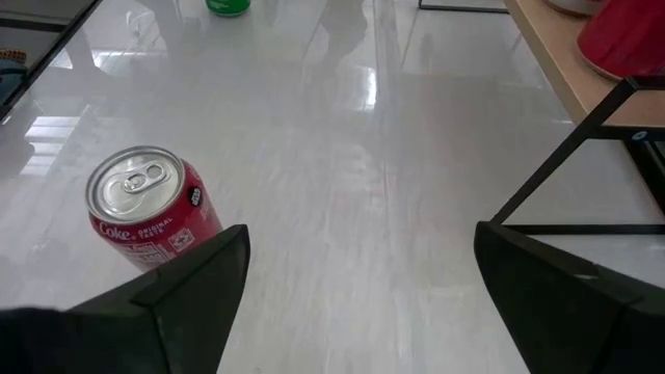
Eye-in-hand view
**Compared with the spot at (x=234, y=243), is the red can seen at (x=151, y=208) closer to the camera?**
no

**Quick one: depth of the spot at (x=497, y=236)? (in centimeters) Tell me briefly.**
I'd estimate 9.5 cm.

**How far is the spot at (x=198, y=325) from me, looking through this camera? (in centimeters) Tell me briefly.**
That's 7.5 cm.

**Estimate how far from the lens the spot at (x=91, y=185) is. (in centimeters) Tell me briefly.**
Maybe 19.2 cm.

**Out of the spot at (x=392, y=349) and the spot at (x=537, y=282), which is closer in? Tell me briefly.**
Pretty sure it's the spot at (x=537, y=282).

